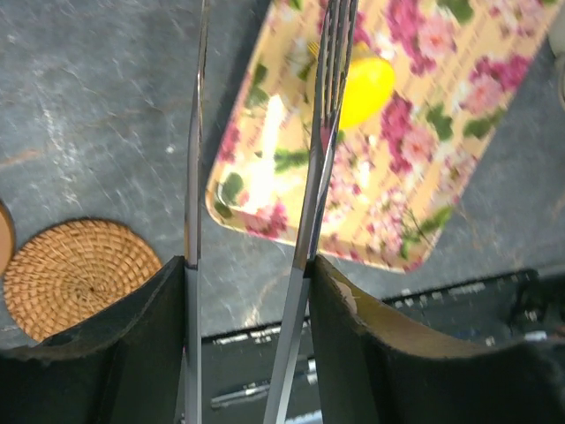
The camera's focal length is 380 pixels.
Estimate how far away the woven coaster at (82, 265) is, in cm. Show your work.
Actual span: about 9.9 cm
Opposite edges: (8, 308), (135, 234)
Span in pixels = sqrt((135 - 8)^2 + (308 - 234)^2) = 147 px
Distance = focal length * actual span / span in pixels = 380 * 9.9 / 147 = 25.6 cm
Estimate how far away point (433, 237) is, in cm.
33.7
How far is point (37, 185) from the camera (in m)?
0.242
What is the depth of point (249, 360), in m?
0.345
